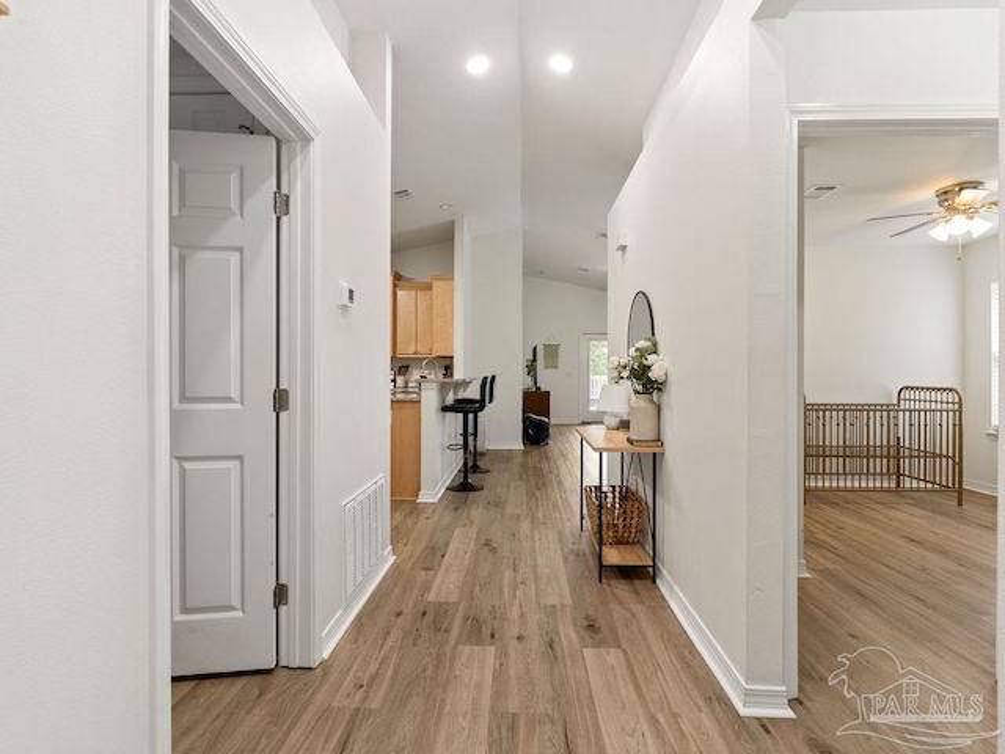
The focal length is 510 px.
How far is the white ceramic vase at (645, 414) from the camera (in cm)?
306.1
